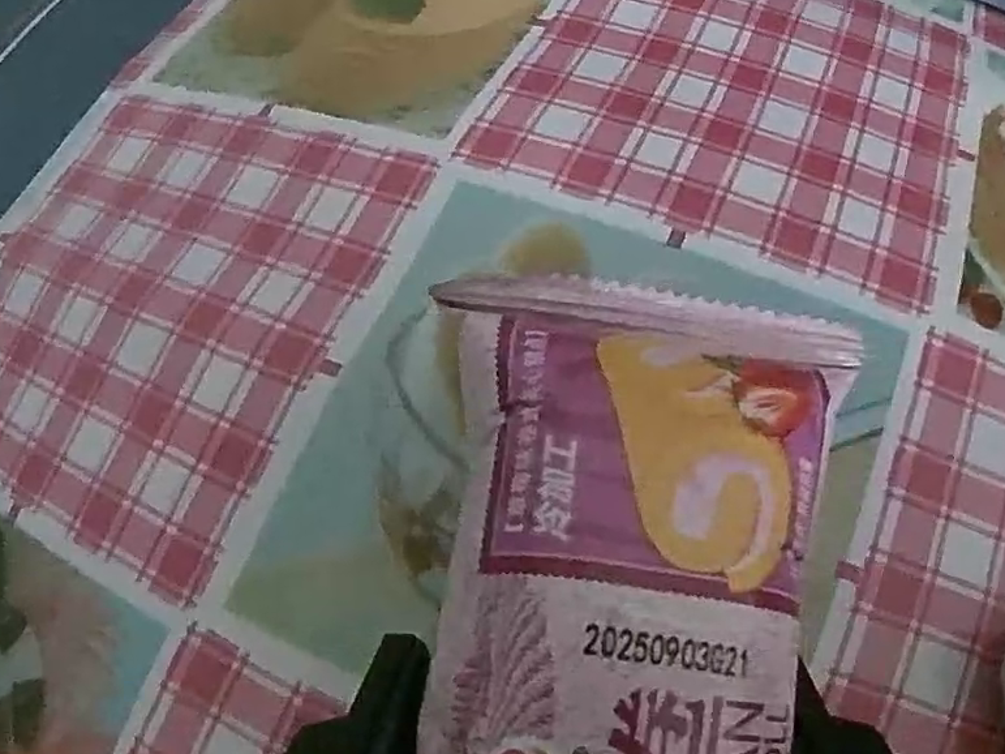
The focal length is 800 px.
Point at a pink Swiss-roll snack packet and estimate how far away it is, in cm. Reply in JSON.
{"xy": [608, 705], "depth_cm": 8.4}
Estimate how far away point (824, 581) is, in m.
0.152
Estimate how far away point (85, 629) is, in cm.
15.0
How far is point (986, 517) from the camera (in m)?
0.155
